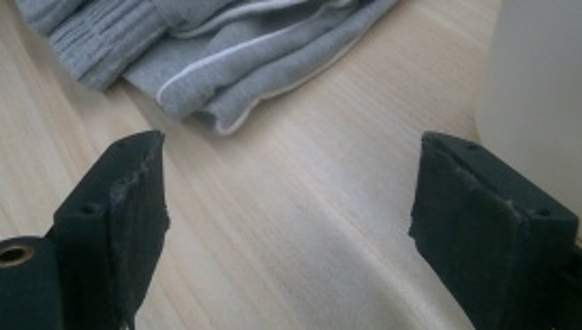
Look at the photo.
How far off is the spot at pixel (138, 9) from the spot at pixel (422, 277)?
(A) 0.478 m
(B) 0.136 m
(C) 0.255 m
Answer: (B) 0.136 m
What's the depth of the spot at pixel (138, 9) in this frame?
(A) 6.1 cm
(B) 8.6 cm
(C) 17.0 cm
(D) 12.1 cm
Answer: (C) 17.0 cm
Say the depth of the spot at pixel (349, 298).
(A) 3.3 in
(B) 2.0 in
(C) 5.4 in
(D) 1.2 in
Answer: (C) 5.4 in
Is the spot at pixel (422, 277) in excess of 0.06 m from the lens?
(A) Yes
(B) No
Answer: (A) Yes
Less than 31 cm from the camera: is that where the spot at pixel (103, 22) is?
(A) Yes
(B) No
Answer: (A) Yes
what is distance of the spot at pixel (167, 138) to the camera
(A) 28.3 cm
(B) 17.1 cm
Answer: (B) 17.1 cm
